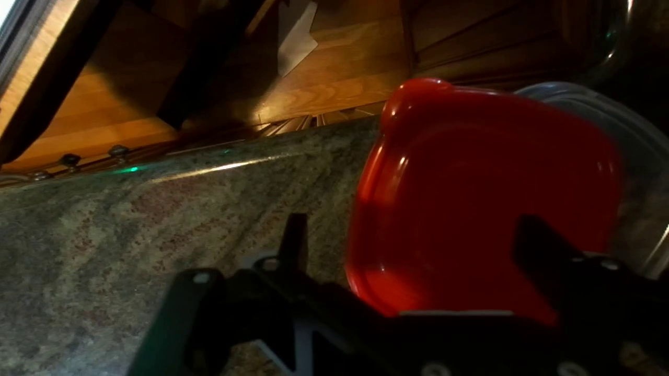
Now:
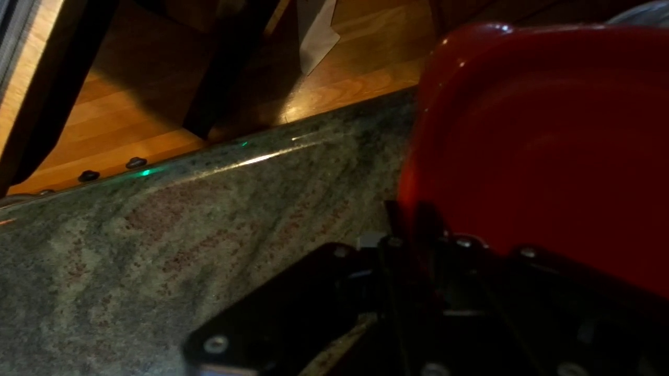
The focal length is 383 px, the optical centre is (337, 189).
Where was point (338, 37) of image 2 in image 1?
[316, 44]
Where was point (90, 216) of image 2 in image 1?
[100, 199]
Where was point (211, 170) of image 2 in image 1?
[210, 168]
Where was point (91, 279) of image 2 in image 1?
[95, 253]
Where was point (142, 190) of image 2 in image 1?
[149, 181]
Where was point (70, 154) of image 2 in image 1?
hidden
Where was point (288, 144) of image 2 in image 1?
[276, 153]
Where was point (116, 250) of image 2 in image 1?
[120, 229]
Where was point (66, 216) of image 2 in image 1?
[78, 198]
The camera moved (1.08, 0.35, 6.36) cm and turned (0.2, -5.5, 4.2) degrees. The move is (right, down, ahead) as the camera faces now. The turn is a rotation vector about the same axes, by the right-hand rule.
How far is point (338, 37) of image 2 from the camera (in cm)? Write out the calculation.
In image 1: (316, 44)
Lens distortion: small
With the camera's turn undone = (316, 44) rotated by (-0.2, 5.5, -4.2) degrees = (342, 46)
Shift in y = 46 - 37 = 9 px, too small to triangulate
Depth ~ 112.1 cm
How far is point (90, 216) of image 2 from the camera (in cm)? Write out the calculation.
In image 1: (100, 199)
Lens distortion: small
With the camera's turn undone = (100, 199) rotated by (-0.2, 5.5, -4.2) degrees = (149, 215)
Shift in x = 149 - 90 = 59 px
Pixels from centre = 149 - 337 = -188 px
Depth = (focal length * move right - pixels from centre * move ahead) / shift = (383 * 1.08 - (-188) * 6.36) / 59 = (413.64 - (-1195.68)) / 59 = 1609.32 / 59 = 27.3 cm
